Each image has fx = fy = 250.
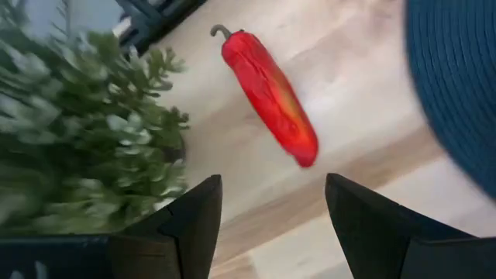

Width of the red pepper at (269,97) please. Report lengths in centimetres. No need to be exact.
4 cm
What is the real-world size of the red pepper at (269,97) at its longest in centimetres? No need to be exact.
13 cm
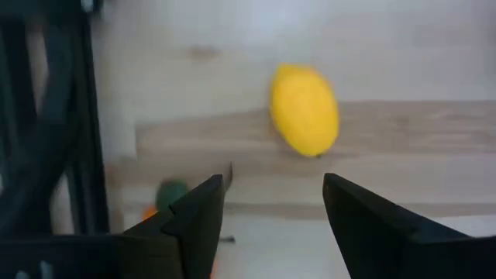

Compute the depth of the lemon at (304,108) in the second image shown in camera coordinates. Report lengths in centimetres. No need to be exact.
18 cm
